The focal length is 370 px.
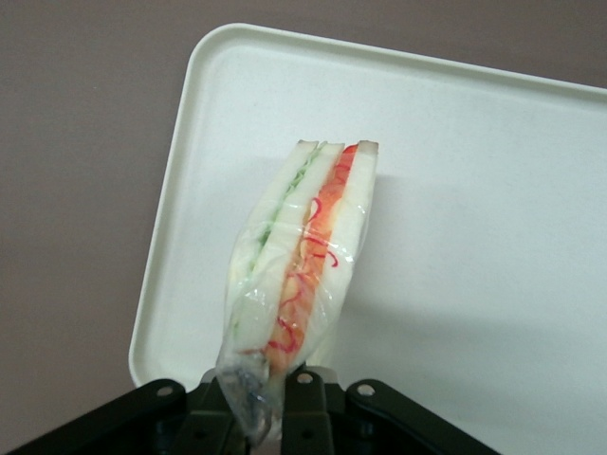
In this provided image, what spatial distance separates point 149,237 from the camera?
26.6 cm

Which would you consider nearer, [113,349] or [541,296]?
[541,296]

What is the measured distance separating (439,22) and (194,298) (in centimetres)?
25.4

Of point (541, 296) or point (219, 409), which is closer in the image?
point (219, 409)

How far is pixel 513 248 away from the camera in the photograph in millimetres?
243

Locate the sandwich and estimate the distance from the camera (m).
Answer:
(301, 255), 0.140 m

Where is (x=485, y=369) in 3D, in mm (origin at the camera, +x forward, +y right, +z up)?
(245, 120, -92)

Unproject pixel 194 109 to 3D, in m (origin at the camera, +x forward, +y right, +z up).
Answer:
(0.259, -0.078, 0.087)

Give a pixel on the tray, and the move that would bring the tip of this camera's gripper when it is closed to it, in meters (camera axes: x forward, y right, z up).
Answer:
(494, 190), offset (0.080, 0.138, 0.081)

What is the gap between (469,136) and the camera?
0.804 ft

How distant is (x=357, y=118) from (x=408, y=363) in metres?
0.170

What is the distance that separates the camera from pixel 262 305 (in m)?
0.130

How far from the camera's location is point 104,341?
0.269m

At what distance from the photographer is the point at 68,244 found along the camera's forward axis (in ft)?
0.890

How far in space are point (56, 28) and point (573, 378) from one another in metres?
0.438

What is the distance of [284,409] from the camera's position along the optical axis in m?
0.103

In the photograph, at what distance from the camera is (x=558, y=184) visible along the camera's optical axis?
9.47 inches

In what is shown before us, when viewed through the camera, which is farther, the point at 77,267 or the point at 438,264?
the point at 77,267

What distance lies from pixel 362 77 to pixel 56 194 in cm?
23.9
